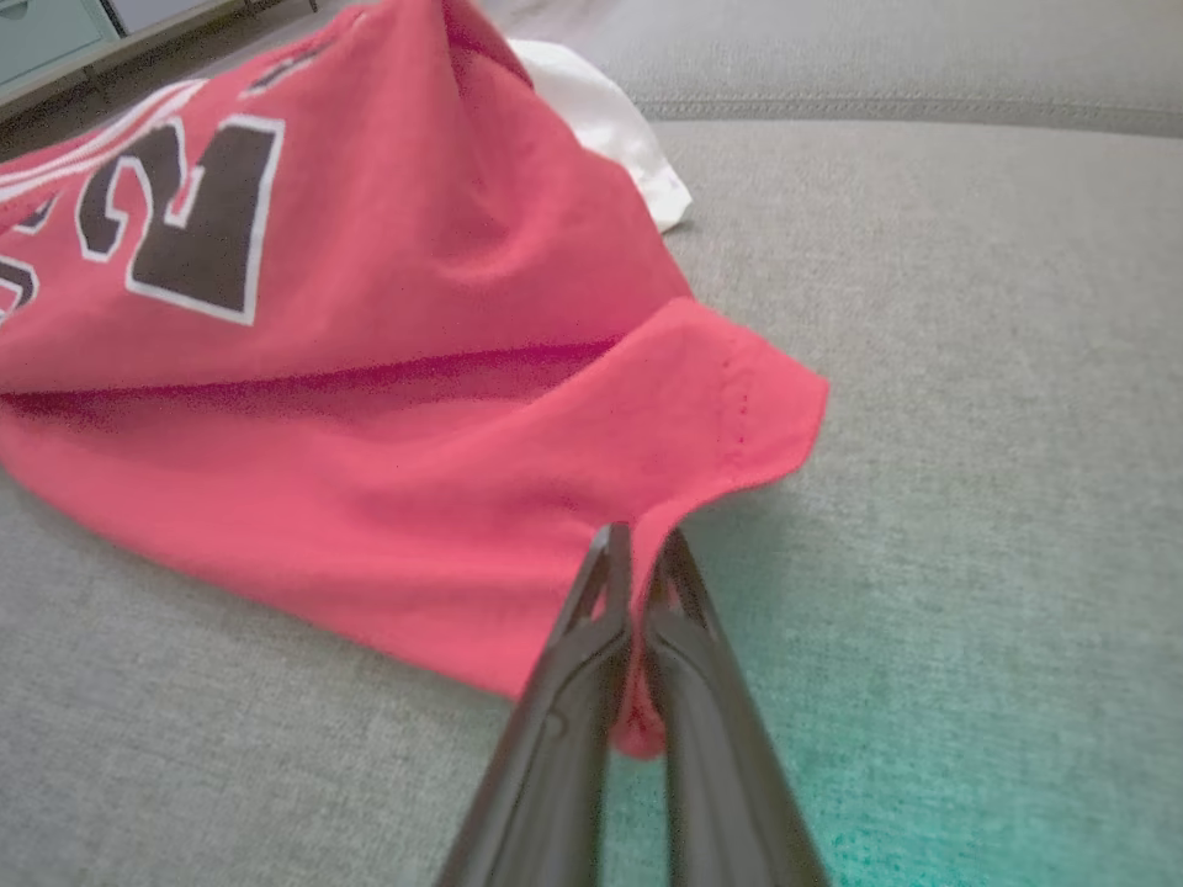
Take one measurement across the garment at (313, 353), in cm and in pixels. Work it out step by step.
Actual span ≈ 13.9 cm
Edge pixels: (115, 540), (561, 121)
Apparent span = √((561 − 115)² + (540 − 121)²) = 612 px
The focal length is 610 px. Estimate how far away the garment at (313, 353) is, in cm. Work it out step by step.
Distance from the camera = focal length × actual span / apparent span = 610 × 13.9 / 612 = 13.9 cm
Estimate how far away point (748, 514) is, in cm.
13.1
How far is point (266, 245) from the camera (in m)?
0.129
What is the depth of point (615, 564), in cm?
9.1
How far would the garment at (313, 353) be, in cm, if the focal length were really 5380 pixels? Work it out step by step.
Distance from the camera = focal length × actual span / apparent span = 5380 × 13.9 / 612 = 122.2 cm
